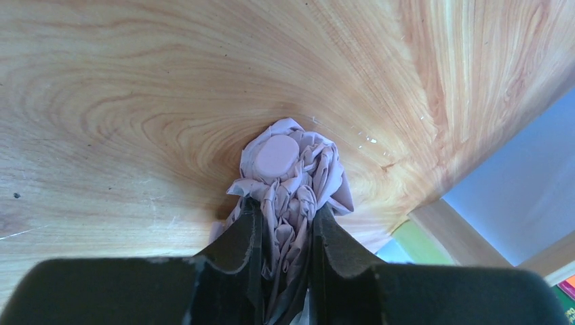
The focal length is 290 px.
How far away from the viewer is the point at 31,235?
100mm

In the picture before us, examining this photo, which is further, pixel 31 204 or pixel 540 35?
pixel 540 35

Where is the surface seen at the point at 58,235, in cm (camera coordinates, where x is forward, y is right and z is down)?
(10.7, -8.7, 2.6)

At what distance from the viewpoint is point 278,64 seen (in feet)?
0.35

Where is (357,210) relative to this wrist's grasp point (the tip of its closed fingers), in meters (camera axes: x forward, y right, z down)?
(0.183, 0.074, 0.034)

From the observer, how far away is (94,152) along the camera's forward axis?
0.09m

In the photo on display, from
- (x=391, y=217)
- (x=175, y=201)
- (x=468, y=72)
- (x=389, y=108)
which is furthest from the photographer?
(x=391, y=217)

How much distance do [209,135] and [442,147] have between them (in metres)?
0.31

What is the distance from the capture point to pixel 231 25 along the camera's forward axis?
86 mm

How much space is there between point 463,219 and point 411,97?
0.61m

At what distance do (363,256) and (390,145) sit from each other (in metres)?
0.18

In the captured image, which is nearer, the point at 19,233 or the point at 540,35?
the point at 19,233

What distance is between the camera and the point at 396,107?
0.19 m

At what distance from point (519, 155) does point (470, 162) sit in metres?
0.21

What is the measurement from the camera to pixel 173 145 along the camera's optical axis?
0.354 ft

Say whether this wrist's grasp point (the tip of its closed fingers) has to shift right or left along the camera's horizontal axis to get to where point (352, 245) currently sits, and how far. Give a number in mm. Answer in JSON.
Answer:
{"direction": "right", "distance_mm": 19}

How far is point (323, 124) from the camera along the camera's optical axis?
0.16 meters

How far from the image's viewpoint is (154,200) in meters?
0.12

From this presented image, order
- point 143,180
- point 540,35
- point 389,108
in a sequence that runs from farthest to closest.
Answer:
point 540,35 → point 389,108 → point 143,180

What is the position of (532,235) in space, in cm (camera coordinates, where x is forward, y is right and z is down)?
(65.4, 54.2, 15.8)

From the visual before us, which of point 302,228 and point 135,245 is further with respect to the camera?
point 135,245

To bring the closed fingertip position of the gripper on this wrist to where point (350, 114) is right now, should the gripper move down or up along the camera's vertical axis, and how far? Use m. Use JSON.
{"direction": "up", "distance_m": 0.046}

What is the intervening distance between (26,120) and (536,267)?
2.216 ft

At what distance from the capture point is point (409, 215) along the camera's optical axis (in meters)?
0.58

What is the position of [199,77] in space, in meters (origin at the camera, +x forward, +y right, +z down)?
(0.093, -0.030, -0.028)

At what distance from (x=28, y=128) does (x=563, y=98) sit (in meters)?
0.88

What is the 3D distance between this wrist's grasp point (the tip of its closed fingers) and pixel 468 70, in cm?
17.4
